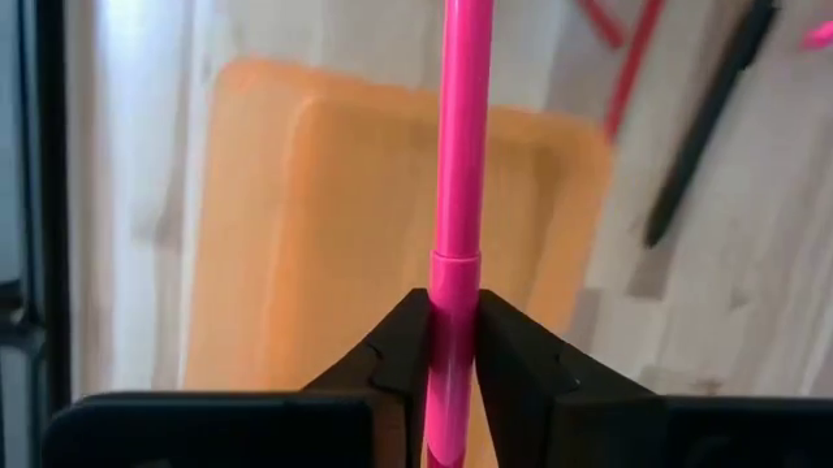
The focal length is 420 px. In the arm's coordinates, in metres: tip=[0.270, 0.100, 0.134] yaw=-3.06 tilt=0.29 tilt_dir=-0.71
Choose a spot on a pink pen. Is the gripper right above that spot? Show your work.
Pink pen: at (458, 182)
Spot straight below the gripper: (458, 310)
Offset right in the image ~ 0.002 m
Offset up in the image ~ 0.033 m
Image right, in the arm's axes = (cos(yaw), sin(yaw)) = (cos(-3.06), sin(-3.06)) = (-0.997, -0.082)
Image up, in the arm's axes = (-sin(yaw), cos(yaw)) = (0.082, -0.997)
Move = offset right * image right + offset up * image up = 0.002 * (-0.997, -0.082) + 0.033 * (0.082, -0.997) = (0.001, -0.033) m
New position = tip + move = (0.270, 0.100) + (0.001, -0.033) = (0.271, 0.067) m
Distance to move = sqrt(0.001**2 + (-0.033)**2) = 0.033 m
Lined up (within 0.02 m)? 0.033 >= 0.02, so no
